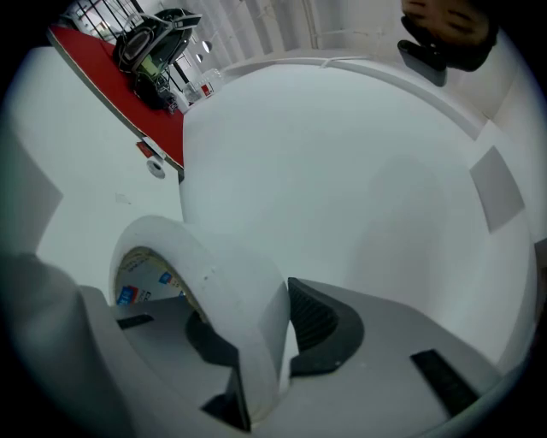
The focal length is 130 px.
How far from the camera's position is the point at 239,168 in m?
0.380

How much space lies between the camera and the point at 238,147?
430mm

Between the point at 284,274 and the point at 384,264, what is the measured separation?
0.645ft

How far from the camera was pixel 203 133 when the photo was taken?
0.586 m

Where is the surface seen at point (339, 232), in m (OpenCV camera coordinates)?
(0.131, 0.032, 0.242)

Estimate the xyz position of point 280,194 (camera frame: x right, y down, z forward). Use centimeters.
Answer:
(1.5, -5.3, 30.7)

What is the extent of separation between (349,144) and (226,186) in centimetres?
38.8

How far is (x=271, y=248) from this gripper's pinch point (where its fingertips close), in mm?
156

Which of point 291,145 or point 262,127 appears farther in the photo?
point 262,127

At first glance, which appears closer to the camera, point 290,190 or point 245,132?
point 290,190

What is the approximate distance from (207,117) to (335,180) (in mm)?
933

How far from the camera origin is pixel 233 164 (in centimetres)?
39.6

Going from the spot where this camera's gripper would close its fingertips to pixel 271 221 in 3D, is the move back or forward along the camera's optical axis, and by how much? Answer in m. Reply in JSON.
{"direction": "forward", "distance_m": 0.179}

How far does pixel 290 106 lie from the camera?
1.584 feet

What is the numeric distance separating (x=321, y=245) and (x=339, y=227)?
53 millimetres

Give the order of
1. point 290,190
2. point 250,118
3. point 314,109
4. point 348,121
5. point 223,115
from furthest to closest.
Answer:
point 223,115 → point 250,118 → point 314,109 → point 348,121 → point 290,190

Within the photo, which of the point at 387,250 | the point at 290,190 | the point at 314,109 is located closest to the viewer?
the point at 387,250

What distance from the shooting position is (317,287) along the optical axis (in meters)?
0.088

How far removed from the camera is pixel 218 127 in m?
0.558

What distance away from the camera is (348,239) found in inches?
9.12

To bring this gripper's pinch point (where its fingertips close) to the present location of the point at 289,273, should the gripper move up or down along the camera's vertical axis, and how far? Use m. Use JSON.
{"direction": "down", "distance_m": 0.056}

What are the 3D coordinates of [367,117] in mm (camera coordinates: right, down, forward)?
(359, -379, 356)

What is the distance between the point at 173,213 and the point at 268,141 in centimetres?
36.6

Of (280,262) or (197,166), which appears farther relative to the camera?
(197,166)

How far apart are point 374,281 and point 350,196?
183 millimetres

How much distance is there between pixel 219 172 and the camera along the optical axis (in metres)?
0.401

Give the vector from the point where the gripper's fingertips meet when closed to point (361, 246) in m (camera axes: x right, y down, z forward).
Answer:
(0.177, 0.006, 0.113)
